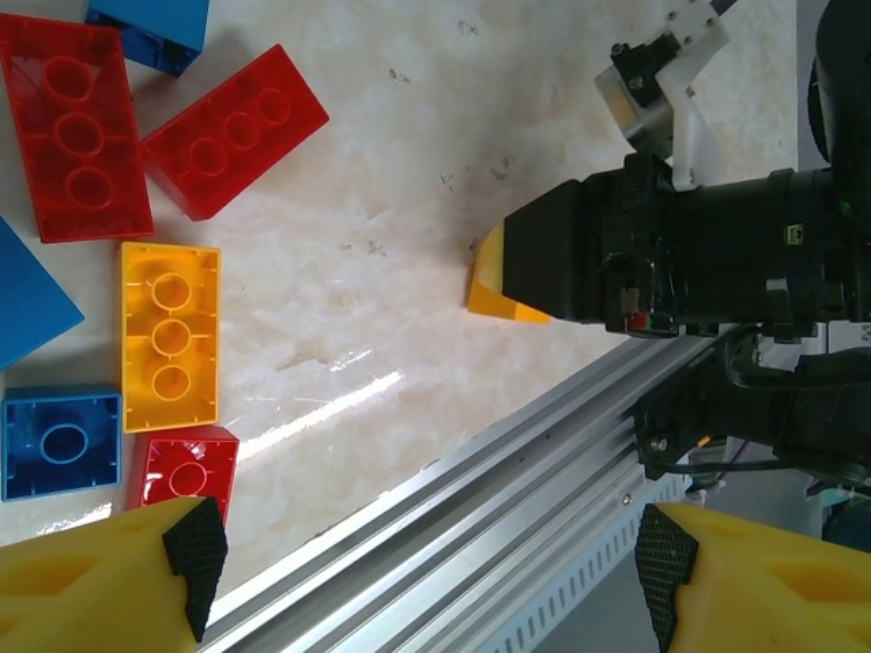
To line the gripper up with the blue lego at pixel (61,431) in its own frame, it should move 11.8 cm to the left and 3.1 cm down.
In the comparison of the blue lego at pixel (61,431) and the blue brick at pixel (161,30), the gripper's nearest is the blue lego.
